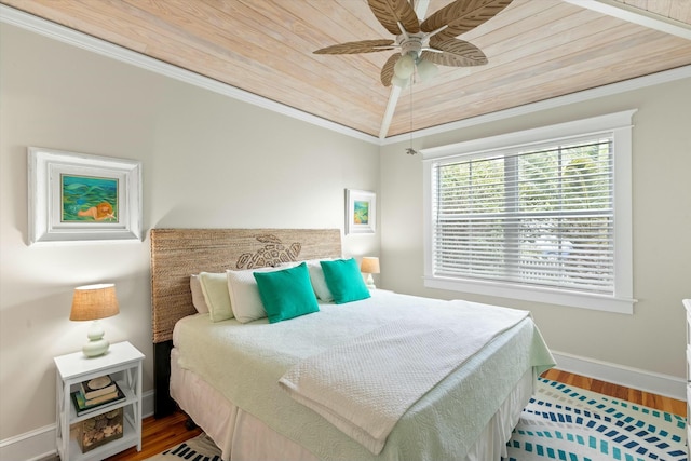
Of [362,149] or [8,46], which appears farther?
[362,149]

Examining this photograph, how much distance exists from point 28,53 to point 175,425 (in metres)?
2.62

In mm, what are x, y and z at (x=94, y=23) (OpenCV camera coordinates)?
(-1626, -1343, 2037)

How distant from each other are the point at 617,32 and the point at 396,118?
6.89 feet

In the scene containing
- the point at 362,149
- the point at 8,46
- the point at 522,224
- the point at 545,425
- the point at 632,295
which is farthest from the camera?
the point at 362,149

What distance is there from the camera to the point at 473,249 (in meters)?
3.76

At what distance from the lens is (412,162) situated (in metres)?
4.25

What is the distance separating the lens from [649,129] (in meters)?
2.68

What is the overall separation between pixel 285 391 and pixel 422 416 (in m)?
0.64

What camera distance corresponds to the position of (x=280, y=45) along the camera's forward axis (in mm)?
2475

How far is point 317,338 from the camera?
1951mm

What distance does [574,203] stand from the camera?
3.04m

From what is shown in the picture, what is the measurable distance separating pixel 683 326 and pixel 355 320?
267 centimetres

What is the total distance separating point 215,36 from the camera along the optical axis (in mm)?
2299

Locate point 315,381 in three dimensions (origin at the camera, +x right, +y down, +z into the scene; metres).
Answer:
(-0.13, 0.67, 1.40)

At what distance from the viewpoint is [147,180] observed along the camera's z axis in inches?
94.7

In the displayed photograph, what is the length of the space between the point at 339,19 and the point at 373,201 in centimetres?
250

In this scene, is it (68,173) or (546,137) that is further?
(546,137)

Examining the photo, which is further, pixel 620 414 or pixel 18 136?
pixel 620 414

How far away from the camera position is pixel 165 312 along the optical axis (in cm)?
240

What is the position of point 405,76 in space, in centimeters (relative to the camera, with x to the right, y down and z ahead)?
(33, -86, 175)

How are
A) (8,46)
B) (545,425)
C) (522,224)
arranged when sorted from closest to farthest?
1. (8,46)
2. (545,425)
3. (522,224)

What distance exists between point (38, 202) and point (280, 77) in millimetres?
2010
